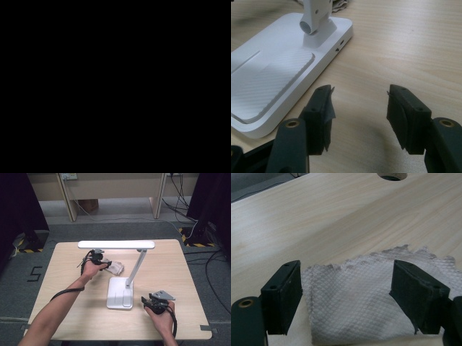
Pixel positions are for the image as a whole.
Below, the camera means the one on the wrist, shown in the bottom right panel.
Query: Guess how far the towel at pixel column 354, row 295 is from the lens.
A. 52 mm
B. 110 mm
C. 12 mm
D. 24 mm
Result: B
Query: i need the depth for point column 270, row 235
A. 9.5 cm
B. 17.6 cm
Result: B
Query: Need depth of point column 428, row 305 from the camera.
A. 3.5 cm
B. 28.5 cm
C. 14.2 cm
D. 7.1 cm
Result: D
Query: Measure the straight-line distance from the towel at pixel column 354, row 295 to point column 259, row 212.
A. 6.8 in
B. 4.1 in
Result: A
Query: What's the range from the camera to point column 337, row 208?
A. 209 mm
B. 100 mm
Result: A
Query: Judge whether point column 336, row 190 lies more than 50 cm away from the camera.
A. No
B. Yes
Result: A
